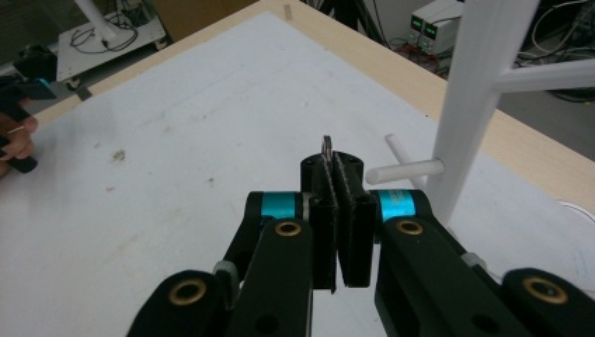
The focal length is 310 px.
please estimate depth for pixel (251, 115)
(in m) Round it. I'd estimate 0.41 m.
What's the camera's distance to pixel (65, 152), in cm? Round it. 44 cm or so.
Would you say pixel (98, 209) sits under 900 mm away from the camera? yes
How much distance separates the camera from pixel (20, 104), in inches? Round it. About 16 in.
